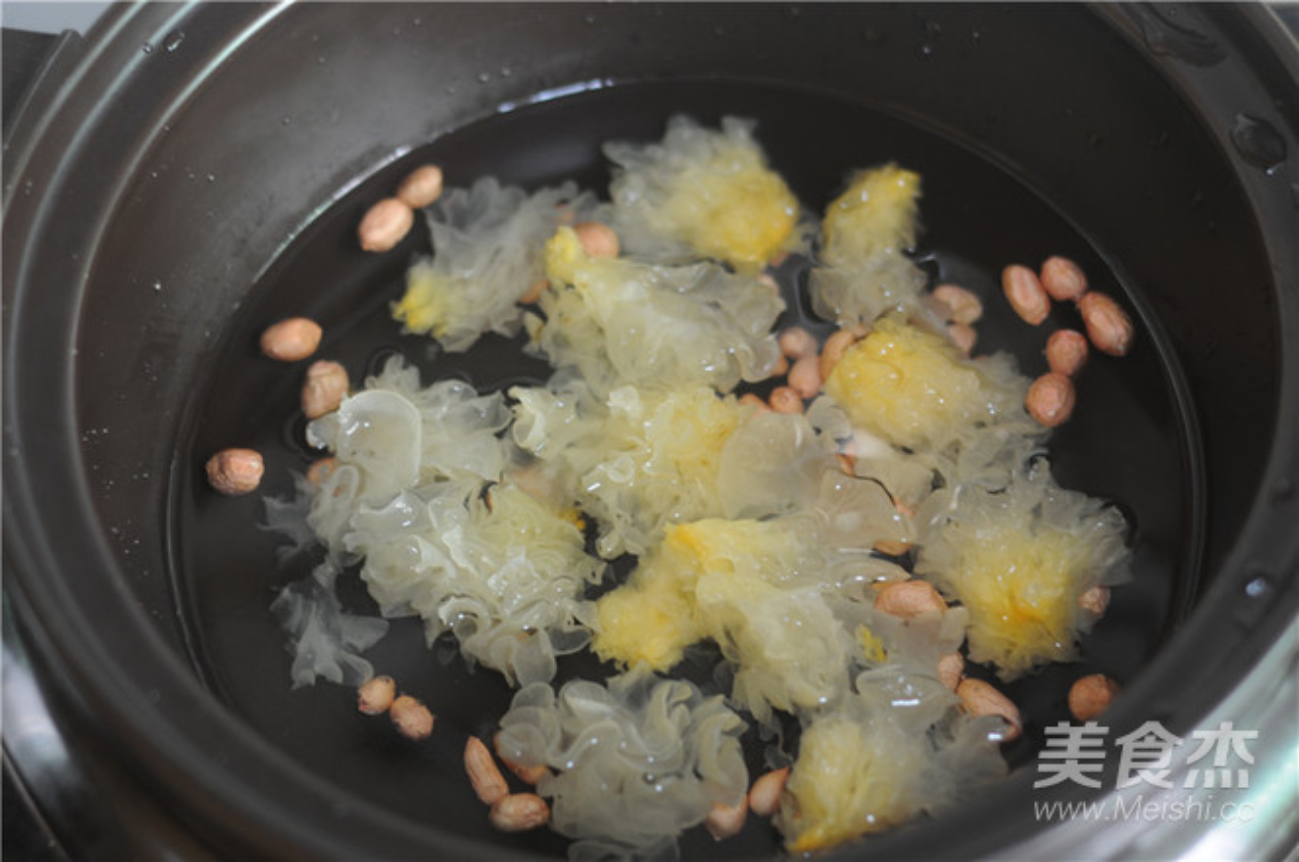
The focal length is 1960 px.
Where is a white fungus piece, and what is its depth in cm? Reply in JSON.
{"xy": [449, 524], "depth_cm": 42.6}
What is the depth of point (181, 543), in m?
0.44
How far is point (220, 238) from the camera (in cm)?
46.8
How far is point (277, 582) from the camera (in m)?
0.43
